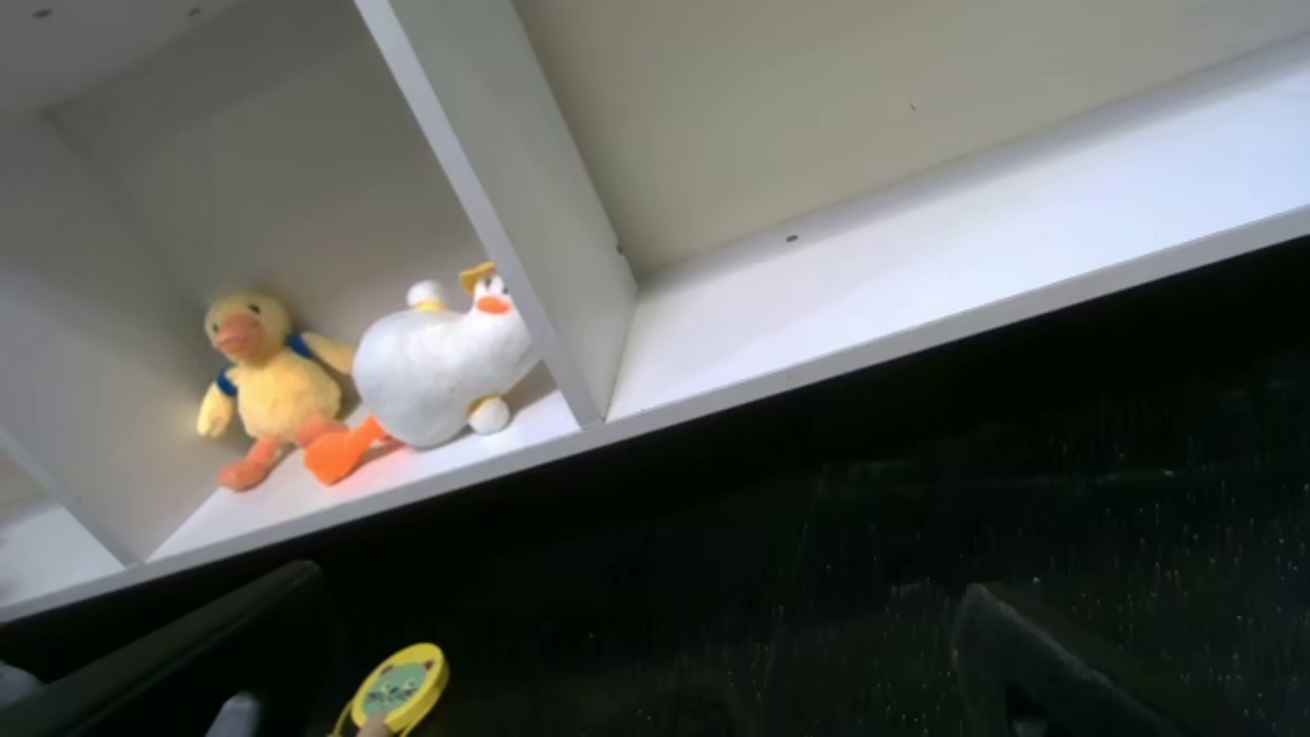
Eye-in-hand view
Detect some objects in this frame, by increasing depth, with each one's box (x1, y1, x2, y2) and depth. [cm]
1. yellow round tape measure: [334, 643, 448, 737], 33.9 cm
2. white duck plush toy: [305, 262, 536, 483], 35.5 cm
3. yellow duck plush toy: [196, 295, 354, 491], 45.6 cm

